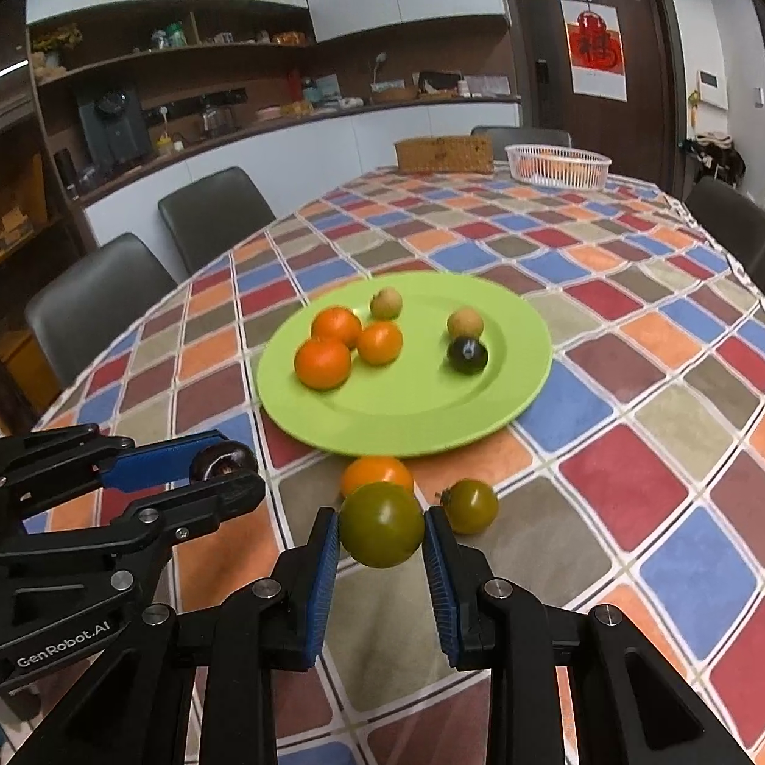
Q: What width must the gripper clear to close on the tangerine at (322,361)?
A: approx. 0.040m
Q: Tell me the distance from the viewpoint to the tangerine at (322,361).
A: approx. 0.252m
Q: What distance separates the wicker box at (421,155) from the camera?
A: approx. 0.810m
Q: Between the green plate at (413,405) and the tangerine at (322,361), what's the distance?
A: approx. 0.069m
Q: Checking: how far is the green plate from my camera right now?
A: approx. 0.248m
